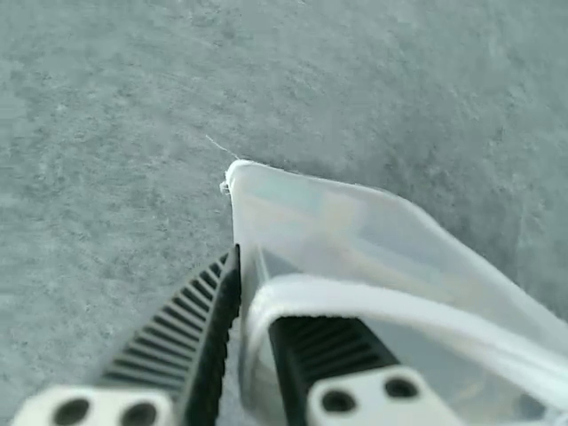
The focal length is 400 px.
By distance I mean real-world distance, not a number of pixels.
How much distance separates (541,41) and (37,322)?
0.471 m

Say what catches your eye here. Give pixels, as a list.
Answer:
- clear pouch (355, 231)

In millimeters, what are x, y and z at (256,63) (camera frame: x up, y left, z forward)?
(130, 23, 338)

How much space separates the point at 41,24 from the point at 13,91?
63 mm

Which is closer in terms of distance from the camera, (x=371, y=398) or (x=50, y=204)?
(x=371, y=398)

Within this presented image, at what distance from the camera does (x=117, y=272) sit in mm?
297

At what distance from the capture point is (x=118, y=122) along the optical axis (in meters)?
0.320

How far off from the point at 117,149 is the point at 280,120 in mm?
132

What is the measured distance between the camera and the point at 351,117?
1.101 ft

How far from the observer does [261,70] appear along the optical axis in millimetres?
337

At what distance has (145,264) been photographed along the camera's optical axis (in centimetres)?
30.0

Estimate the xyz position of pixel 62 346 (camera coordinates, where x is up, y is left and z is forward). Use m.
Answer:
(-0.090, 0.156, 0.282)

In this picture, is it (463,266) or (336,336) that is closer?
(336,336)

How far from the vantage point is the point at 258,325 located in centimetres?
10.4

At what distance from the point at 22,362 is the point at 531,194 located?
410 millimetres

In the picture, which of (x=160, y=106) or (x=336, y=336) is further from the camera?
(x=160, y=106)

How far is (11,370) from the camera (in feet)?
0.905

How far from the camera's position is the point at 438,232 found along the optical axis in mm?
316
